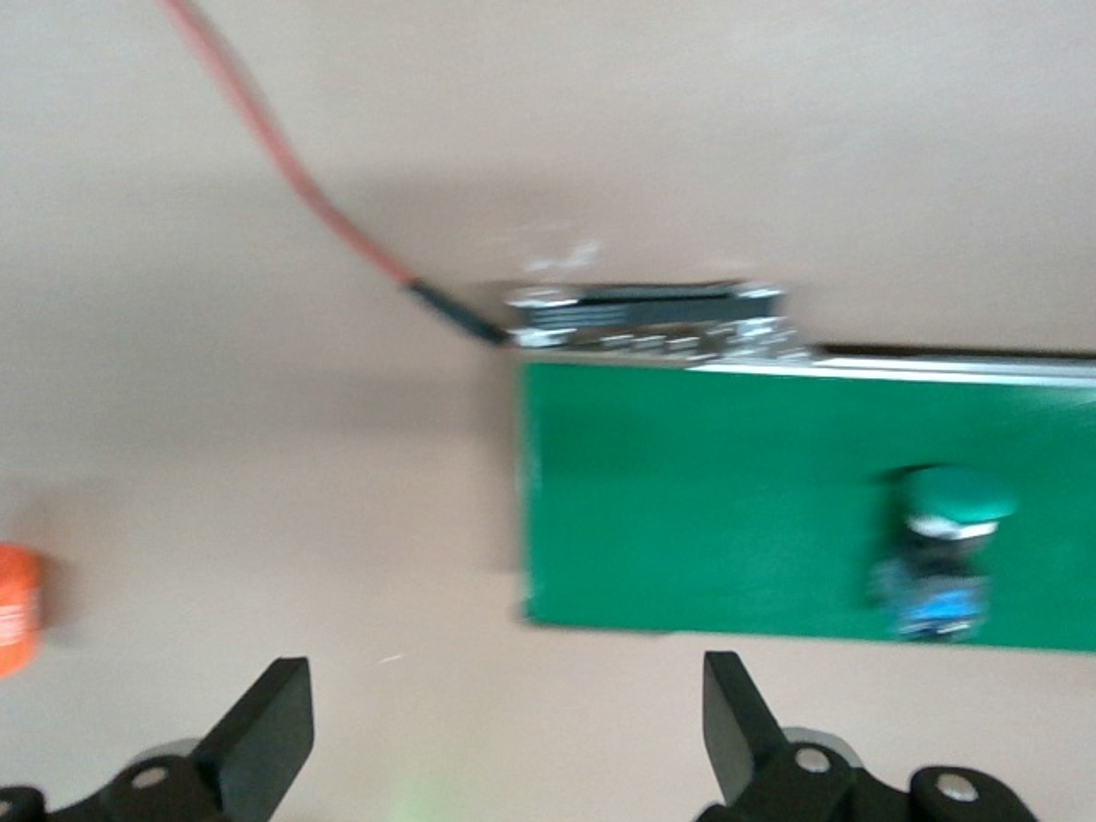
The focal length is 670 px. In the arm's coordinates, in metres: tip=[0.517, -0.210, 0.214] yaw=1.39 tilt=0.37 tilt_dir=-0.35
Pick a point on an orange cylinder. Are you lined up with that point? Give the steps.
Orange cylinder: pixel (16, 607)
Spot straight below the gripper: (552, 407)
Error right in the picture ≈ -0.352 m
Error up in the picture ≈ -0.164 m
Picture right, in the arm's axes = (cos(yaw), sin(yaw)) = (cos(1.39), sin(1.39)) = (0.180, 0.984)
Picture up, in the arm's axes = (-sin(yaw), cos(yaw)) = (-0.984, 0.180)
Move = error right · picture right + error up · picture up = -0.352 · (0.180, 0.984) + (-0.164) · (-0.984, 0.180) = (0.098, -0.376) m
Goal = tip + move = (0.517, -0.210) + (0.098, -0.376) = (0.615, -0.586) m
Length of the move = √(0.098² + (-0.376)²) = 0.389 m
Lined up (within 0.02 m)? 0.389 ≥ 0.02, so no
